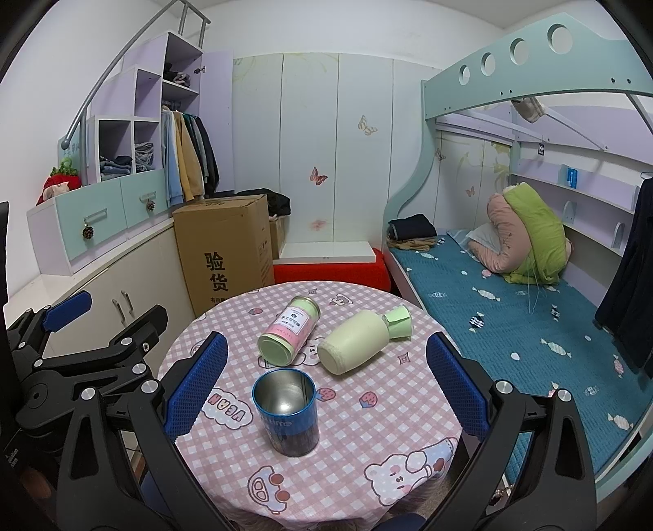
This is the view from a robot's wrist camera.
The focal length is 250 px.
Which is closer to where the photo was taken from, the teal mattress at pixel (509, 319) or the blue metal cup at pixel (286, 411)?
the blue metal cup
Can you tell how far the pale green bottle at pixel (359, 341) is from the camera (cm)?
roughly 38.7 centimeters
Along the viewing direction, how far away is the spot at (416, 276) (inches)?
roughly 53.0 inches
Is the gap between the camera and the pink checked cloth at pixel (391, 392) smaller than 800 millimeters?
yes
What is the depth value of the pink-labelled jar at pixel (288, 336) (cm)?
roughly 40.2 centimeters
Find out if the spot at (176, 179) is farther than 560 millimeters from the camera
yes
